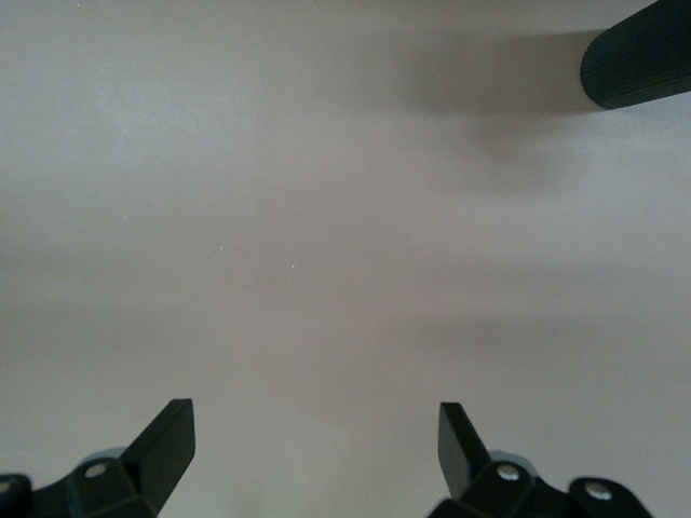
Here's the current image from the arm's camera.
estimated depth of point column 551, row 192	21.4 inches
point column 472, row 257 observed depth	22.1 inches
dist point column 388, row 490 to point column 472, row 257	14.8 inches
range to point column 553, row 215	21.7 inches
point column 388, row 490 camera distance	24.9 inches
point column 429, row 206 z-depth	21.5 inches
